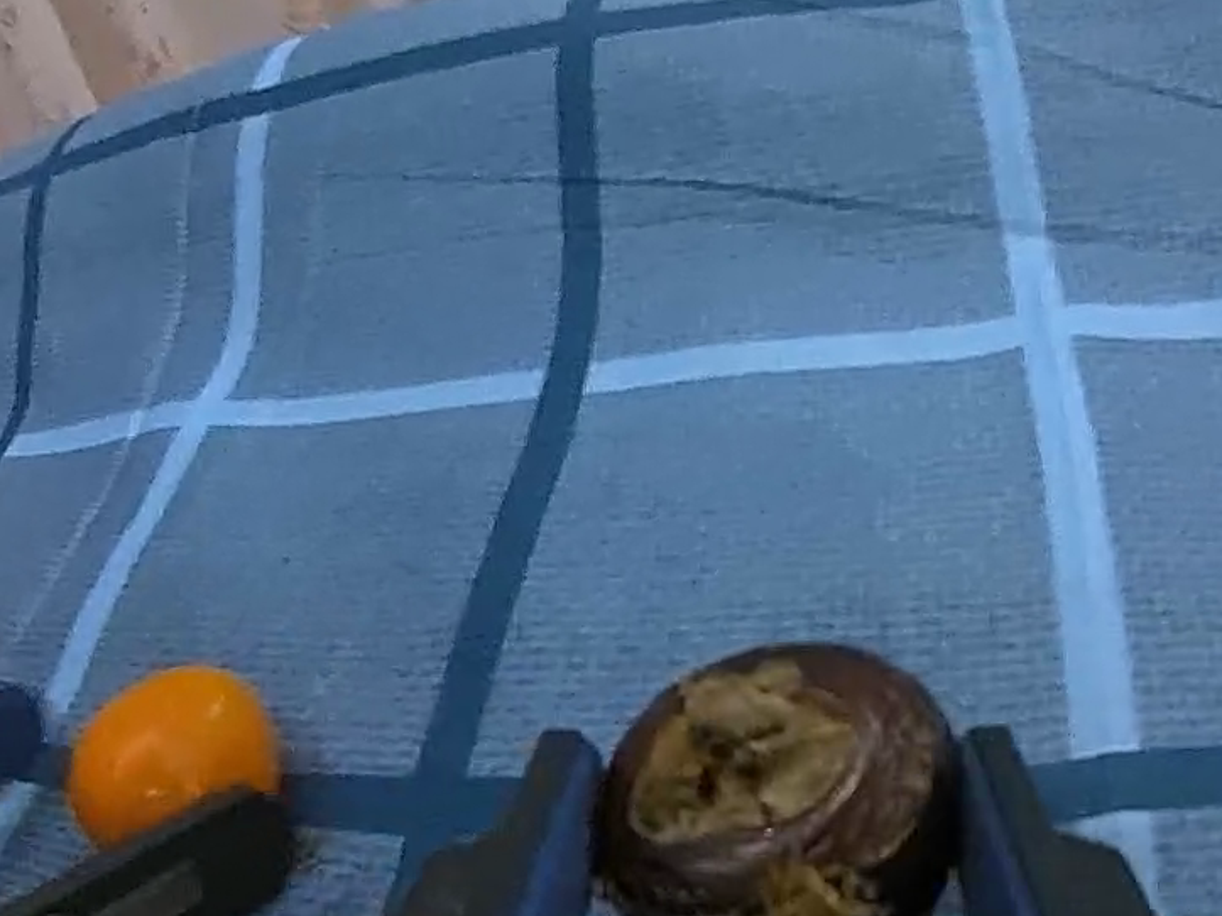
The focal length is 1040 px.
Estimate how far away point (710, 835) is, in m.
0.102
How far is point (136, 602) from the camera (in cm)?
20.1
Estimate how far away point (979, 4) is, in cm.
22.9
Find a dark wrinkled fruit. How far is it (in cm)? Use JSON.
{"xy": [774, 823], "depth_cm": 10.1}
